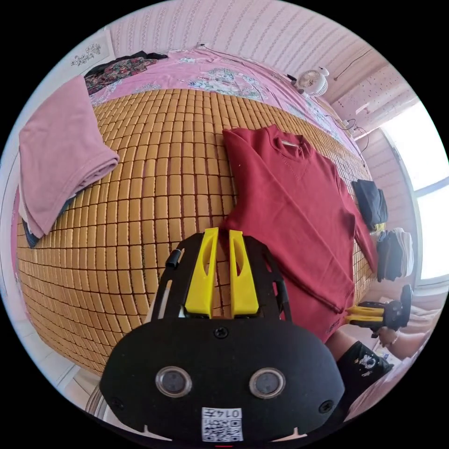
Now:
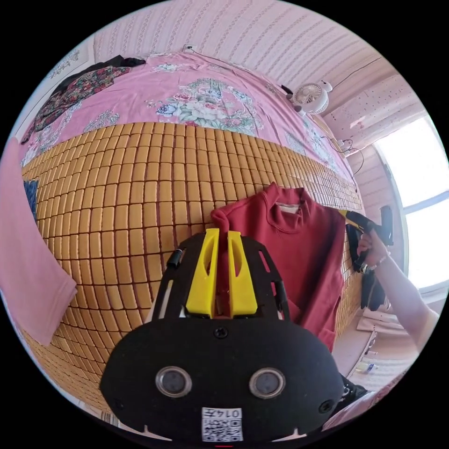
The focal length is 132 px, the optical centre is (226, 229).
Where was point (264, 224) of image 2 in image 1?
[268, 146]
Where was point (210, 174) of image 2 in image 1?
[228, 115]
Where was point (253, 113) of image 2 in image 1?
[259, 90]
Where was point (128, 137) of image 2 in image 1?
[170, 95]
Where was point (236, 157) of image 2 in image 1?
[246, 111]
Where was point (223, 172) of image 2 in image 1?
[237, 115]
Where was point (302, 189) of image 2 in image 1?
[302, 136]
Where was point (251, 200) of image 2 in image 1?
[257, 131]
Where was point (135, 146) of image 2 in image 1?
[176, 99]
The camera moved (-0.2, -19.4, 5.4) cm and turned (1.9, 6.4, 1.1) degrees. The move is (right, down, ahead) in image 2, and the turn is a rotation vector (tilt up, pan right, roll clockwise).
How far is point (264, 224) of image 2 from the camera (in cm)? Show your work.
Match in image 1: (268, 146)
Lens distortion: too large to triangulate
Depth by eye: about 24.3 cm
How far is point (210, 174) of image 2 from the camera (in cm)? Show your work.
Match in image 1: (228, 115)
Lens distortion: too large to triangulate
Depth by eye: about 23.4 cm
